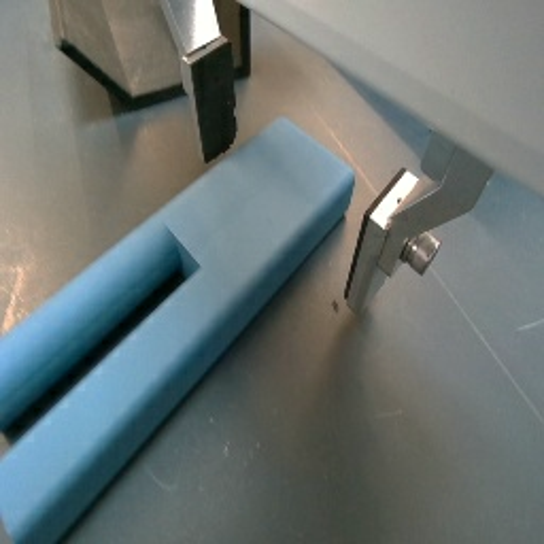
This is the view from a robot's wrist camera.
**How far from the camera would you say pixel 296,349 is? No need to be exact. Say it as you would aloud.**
Thirteen centimetres

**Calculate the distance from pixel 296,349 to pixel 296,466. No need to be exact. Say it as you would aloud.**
Three centimetres

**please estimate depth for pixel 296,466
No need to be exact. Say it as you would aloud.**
Eleven centimetres

